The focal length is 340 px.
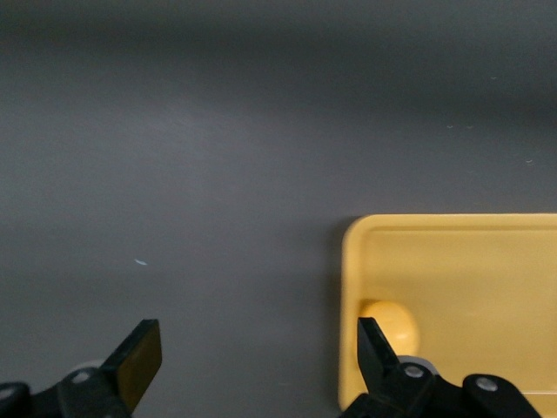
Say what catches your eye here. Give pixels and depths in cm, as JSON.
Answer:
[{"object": "potato", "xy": [394, 321], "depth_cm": 39.0}]

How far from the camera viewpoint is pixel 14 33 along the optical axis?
39.4 centimetres

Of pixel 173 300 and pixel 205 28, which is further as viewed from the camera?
pixel 173 300

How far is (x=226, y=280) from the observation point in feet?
1.40

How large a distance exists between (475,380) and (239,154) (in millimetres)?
346

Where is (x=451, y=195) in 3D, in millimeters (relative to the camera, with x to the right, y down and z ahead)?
(206, -21, 406)

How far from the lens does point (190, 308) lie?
43.2 centimetres

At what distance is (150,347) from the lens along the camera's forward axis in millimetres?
140

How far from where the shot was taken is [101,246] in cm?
42.4

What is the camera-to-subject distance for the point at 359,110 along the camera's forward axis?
396 mm

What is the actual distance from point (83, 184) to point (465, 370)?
0.54m

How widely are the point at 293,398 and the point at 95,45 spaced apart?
1.656 feet

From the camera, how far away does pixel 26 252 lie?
42.8 cm

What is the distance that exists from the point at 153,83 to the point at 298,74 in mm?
172

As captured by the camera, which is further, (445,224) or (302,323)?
(302,323)

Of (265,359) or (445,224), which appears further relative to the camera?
(265,359)

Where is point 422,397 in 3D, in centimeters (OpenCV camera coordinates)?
(3.9, 5.1, 9.3)

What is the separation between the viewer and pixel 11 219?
422mm
